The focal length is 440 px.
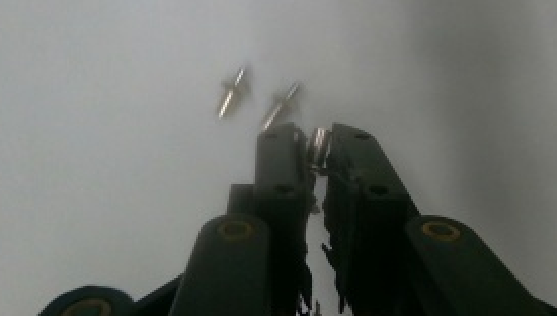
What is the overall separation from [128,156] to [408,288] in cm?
10.6

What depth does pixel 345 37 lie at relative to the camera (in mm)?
148

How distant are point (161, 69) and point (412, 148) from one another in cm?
8.9

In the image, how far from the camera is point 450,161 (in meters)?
0.15

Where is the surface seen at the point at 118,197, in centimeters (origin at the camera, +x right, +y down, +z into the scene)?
(-5.5, 1.3, 14.9)

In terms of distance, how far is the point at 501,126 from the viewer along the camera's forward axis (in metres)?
0.15

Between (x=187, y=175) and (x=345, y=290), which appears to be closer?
(x=345, y=290)

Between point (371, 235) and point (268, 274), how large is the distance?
0.073 ft

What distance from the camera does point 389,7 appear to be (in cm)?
14.7

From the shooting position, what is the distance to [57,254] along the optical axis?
0.15 metres

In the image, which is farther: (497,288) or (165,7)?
(165,7)

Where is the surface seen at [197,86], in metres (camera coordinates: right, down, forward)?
(-0.027, -0.024, 0.148)

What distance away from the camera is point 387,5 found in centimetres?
14.7

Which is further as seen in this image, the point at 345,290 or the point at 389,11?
the point at 389,11

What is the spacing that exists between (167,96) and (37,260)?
72mm

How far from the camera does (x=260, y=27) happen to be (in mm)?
147

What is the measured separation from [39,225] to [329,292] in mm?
102

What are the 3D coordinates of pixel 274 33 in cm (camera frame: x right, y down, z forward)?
(-0.1, -4.2, 14.7)

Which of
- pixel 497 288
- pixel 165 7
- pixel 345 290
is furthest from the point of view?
pixel 165 7

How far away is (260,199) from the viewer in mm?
80

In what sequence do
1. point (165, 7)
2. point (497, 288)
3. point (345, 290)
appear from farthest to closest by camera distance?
point (165, 7) → point (345, 290) → point (497, 288)

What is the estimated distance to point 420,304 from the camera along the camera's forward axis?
0.07 meters

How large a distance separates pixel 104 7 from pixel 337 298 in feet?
0.42
